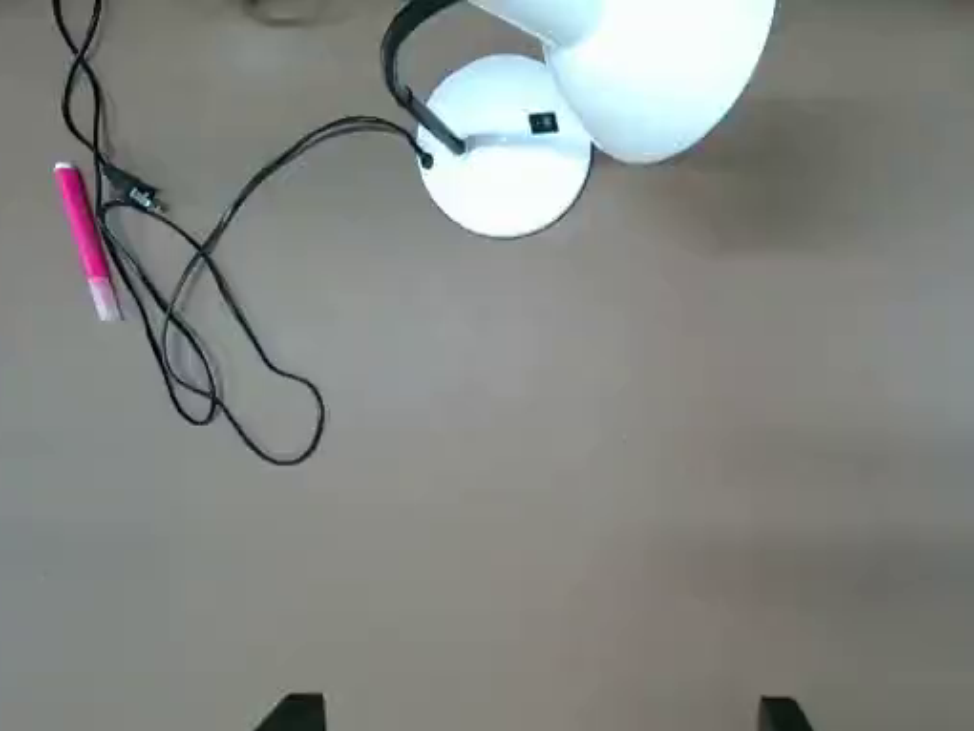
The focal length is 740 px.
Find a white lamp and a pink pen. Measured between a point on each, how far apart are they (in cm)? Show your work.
White lamp: at (640, 77), depth ≈ 30.6 cm
Pink pen: at (88, 239), depth ≈ 61.5 cm
Gap in the image plane ≈ 44.0 cm
Depth gap = 61.5 - 30.6 = 30.9 cm
Straight-line distance = sqrt(gap in the image plane^2 + depth gap^2) = sqrt(44.0^2 + 30.9^2) = 53.8 cm
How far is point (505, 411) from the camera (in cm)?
61.5
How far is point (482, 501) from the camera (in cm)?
62.4
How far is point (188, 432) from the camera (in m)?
0.637
